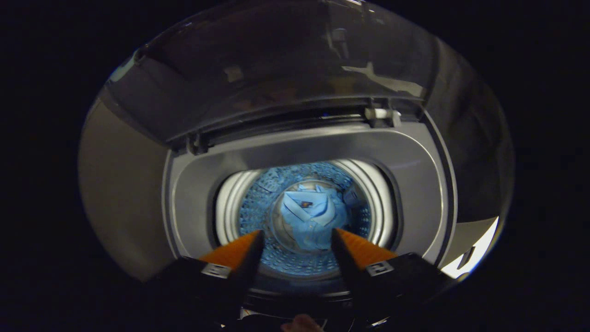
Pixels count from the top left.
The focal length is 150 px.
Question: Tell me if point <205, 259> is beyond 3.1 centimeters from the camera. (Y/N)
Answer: Y

